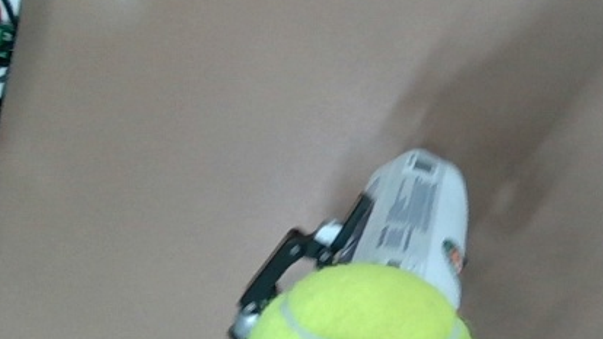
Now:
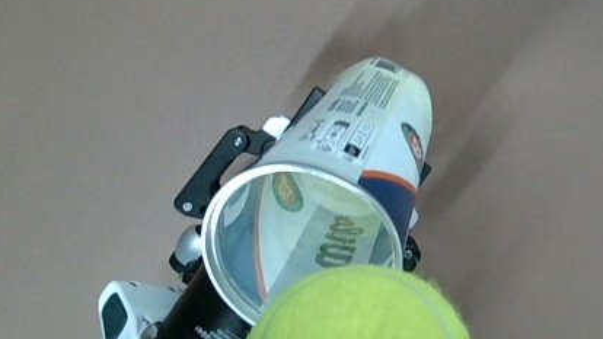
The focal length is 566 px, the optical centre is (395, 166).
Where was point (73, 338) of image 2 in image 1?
[209, 331]
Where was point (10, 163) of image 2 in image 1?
[151, 192]
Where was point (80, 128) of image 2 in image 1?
[203, 163]
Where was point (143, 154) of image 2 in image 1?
[254, 182]
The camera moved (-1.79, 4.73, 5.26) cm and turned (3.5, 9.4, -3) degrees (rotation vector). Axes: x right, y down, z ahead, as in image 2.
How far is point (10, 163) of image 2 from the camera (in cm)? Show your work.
Match in image 1: (151, 192)
Lens distortion: small
With the camera's turn undone = (151, 192) rotated by (-3.5, -9.4, 3) degrees = (28, 214)
Shift in y = 214 - 163 = 51 px
Pixels from centre = 214 - 166 = 48 px
Depth = (focal length * move down - pixels from centre * move ahead) / shift = (566 * 4.73 - 48 * 5.26) / 51 = (2677.18 - 252.48) / 51 = 2424.7 / 51 = 47.5 cm
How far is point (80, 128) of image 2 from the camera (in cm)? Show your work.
Match in image 1: (203, 163)
Lens distortion: small
With the camera's turn undone = (203, 163) rotated by (-3.5, -9.4, 3) degrees = (92, 185)
Shift in y = 185 - 128 = 57 px
Pixels from centre = 185 - 166 = 19 px
Depth = (focal length * move down - pixels from centre * move ahead) / shift = (566 * 4.73 - 19 * 5.26) / 57 = (2677.18 - 99.94) / 57 = 2577.24 / 57 = 45.2 cm
